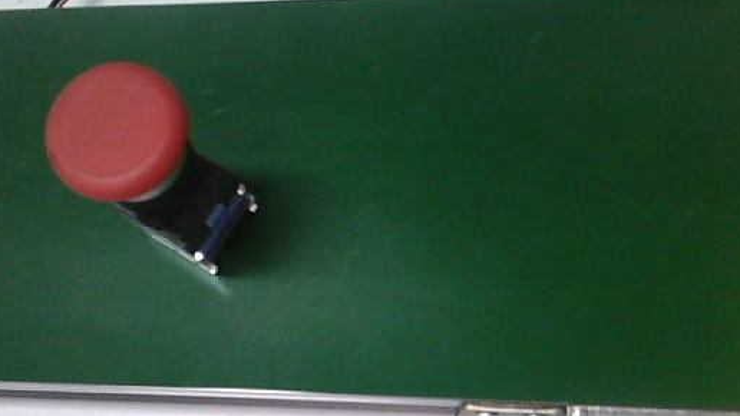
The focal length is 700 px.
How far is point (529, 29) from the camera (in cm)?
25.4
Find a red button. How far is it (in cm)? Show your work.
Location: (116, 128)
Opposite edges: (46, 131), (188, 131)
Span in pixels = 188 - 46 = 142 px
Real span ≈ 3.5 cm
Depth = focal length * real span / span in pixels = 700 * 3.5 / 142 = 17.3 cm
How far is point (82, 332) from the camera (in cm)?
25.2
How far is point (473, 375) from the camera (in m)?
0.233
